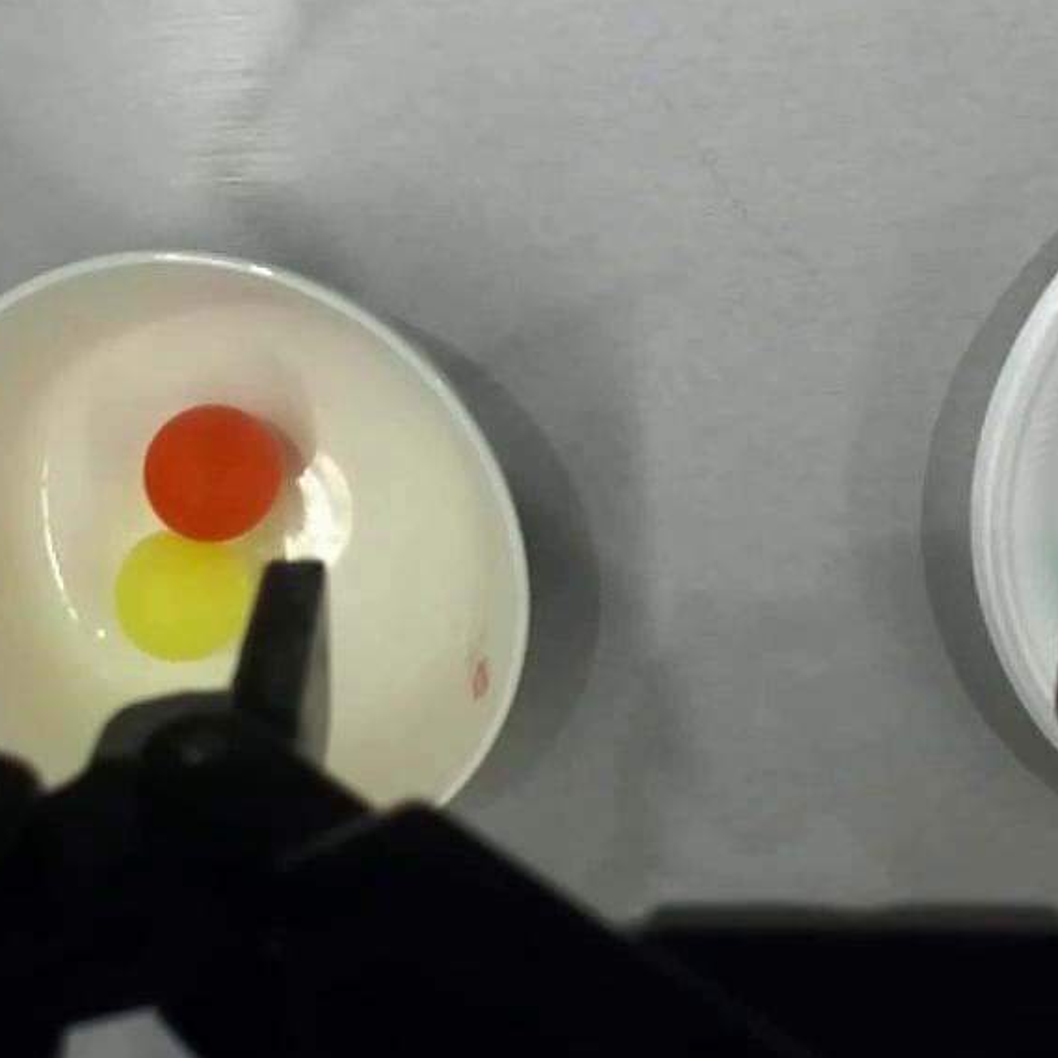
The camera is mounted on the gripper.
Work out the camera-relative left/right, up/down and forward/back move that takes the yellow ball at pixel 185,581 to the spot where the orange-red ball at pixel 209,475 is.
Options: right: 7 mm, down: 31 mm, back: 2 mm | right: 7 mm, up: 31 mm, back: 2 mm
right: 7 mm, up: 31 mm, back: 2 mm

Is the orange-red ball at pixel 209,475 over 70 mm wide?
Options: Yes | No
No

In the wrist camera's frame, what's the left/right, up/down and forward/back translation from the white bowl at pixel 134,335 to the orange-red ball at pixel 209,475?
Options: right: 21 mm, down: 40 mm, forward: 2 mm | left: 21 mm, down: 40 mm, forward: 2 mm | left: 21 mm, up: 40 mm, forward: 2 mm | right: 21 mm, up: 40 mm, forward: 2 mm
right: 21 mm, down: 40 mm, forward: 2 mm

